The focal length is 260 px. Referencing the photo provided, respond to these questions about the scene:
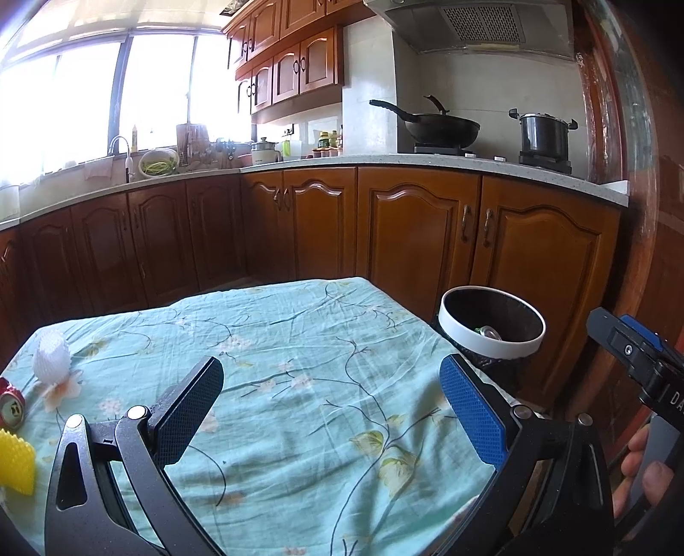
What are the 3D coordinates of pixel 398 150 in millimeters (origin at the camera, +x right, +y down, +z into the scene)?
(318, -601, 1081)

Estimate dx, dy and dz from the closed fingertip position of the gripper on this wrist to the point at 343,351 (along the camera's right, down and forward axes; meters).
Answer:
(0.020, 0.062, 0.222)

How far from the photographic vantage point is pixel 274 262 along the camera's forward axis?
4.828 ft

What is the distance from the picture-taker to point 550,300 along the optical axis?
1.847 feet

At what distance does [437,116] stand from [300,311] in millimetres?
848

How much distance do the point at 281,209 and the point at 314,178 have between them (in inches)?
11.71

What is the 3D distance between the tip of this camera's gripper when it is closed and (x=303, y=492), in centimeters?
14.4

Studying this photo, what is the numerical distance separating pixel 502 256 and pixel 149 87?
8.327 feet

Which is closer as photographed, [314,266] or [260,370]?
[260,370]

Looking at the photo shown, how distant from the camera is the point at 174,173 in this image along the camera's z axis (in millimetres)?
1465

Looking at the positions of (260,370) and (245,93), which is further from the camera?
(245,93)

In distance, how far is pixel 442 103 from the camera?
1.043 metres

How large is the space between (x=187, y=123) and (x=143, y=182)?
2.327ft

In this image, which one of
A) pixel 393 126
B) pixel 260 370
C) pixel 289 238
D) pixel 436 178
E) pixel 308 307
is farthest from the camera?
pixel 289 238

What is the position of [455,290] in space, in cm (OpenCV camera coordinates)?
(24.0, 1.8, 45.9)

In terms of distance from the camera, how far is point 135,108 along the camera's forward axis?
129.9 cm

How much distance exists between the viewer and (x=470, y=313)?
47.5 cm

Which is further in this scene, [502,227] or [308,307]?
[502,227]

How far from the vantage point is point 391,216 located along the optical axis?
2.877 feet

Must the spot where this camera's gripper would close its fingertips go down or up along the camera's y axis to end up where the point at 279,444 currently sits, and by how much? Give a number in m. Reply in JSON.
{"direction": "down", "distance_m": 0.120}

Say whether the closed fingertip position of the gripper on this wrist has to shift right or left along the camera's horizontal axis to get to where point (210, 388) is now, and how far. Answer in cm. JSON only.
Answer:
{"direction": "left", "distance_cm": 4.7}

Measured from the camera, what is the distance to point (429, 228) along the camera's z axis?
2.586 ft

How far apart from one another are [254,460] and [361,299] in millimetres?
354

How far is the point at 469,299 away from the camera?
47.0 cm

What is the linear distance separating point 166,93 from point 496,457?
2.515 metres

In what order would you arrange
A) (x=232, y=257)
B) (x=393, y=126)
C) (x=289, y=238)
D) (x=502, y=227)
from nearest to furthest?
1. (x=502, y=227)
2. (x=393, y=126)
3. (x=289, y=238)
4. (x=232, y=257)

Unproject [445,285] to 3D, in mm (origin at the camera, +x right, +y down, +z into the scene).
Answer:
(379, 14, 805)
